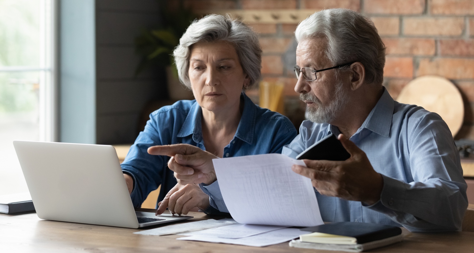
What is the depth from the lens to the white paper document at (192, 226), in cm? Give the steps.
Edge pixels: (135, 233), (232, 218)
Physical size across the view ≈ 22.4 cm
Size in pixels = √((232 - 135)² + (233 - 218)²) = 98 px
Focal length ≈ 1270 px
Depth = focal length · physical size / size in pixels = 1270 · 22.4 / 98 = 290.3 cm
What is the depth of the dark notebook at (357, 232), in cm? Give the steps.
Edge pixels: (304, 228), (396, 235)
Physical size across the view ≈ 19.9 cm
Size in pixels = √((396 - 304)² + (235 - 228)²) = 92 px
Depth = focal length · physical size / size in pixels = 1270 · 19.9 / 92 = 274.7 cm
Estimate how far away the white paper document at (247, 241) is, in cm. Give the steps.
Edge pixels: (178, 239), (299, 229)
Physical size across the view ≈ 26.6 cm
Size in pixels = √((299 - 178)² + (239 - 229)²) = 121 px
Depth = focal length · physical size / size in pixels = 1270 · 26.6 / 121 = 279.2 cm
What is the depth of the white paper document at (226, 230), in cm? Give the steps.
Edge pixels: (180, 234), (286, 226)
Physical size across the view ≈ 23.7 cm
Size in pixels = √((286 - 180)² + (234 - 226)²) = 106 px
Depth = focal length · physical size / size in pixels = 1270 · 23.7 / 106 = 284.0 cm
